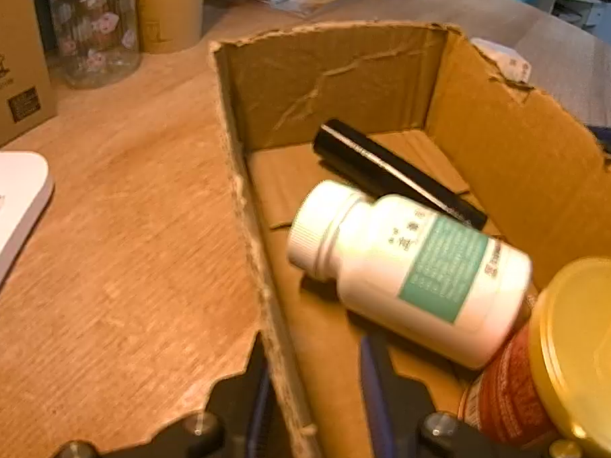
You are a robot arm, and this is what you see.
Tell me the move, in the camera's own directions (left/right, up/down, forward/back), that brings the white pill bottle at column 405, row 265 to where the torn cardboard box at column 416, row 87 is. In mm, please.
29 right; 91 up; 89 forward

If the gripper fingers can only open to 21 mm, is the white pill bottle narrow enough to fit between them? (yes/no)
no

